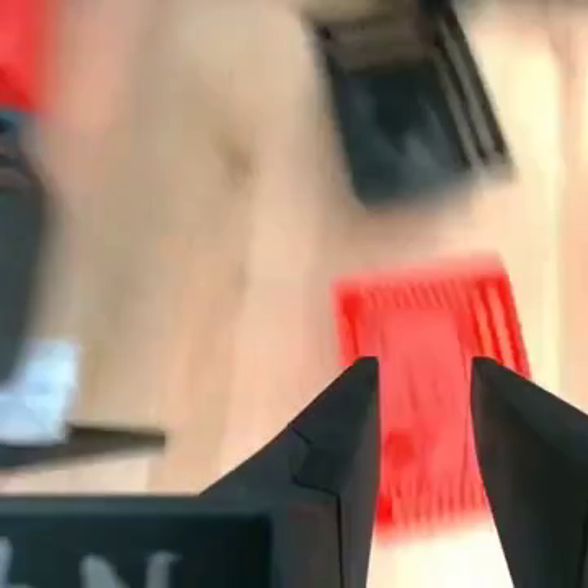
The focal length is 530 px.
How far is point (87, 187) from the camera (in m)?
0.390
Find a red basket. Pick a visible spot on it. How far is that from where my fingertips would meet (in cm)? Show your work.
Where the fingertips would meet: pixel (418, 380), depth ≈ 10.9 cm
Red basket: pixel (423, 384), depth ≈ 37.2 cm
Ahead = object depth - fingertip depth = 37.2 - 10.9 = 26.3 cm
Right of the fingertips ≈ 2.9 cm
Down from the fingertips ≈ 4.7 cm
Distance = sqrt(ahead^2 + right^2 + down^2) = sqrt(26.3^2 + 2.9^2 + 4.7^2) = 26.9 cm
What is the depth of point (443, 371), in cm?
37.5
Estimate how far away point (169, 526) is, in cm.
3.4
